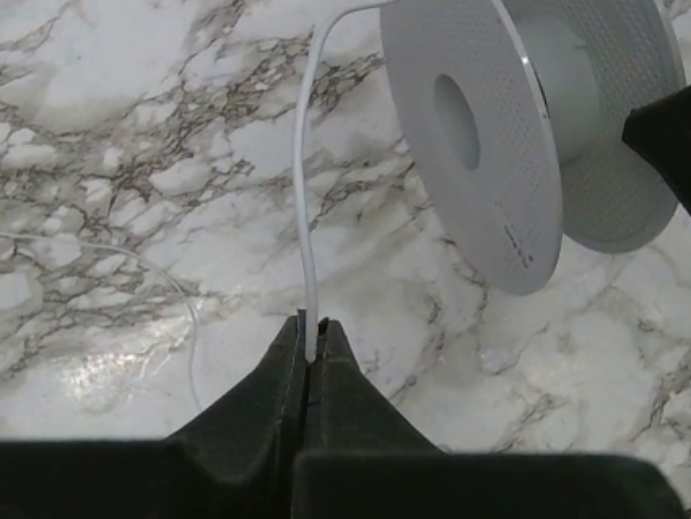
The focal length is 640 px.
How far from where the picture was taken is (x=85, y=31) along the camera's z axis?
1.423 feet

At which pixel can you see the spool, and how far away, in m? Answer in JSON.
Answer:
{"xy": [534, 96], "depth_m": 0.247}

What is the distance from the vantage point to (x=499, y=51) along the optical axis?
25.9 cm

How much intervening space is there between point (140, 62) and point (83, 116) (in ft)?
0.17

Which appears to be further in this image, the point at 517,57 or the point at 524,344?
the point at 524,344

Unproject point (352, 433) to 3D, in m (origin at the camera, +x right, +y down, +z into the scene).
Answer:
(0.001, 0.022, 0.081)

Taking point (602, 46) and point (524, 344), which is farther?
point (524, 344)

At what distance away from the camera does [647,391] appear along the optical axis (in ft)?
1.47

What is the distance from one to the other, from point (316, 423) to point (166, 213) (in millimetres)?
366

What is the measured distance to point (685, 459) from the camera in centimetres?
44.5

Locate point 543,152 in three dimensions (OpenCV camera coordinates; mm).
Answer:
(80, -43, 256)

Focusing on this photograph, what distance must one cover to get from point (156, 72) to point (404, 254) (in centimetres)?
21.2

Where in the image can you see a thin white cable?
[301, 178]

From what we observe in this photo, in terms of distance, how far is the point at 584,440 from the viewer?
440 mm

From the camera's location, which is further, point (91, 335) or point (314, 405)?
point (91, 335)

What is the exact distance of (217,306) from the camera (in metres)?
0.42

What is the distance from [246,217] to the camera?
1.418ft

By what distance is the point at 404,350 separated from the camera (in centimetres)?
43.4

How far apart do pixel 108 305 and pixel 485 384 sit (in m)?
0.26
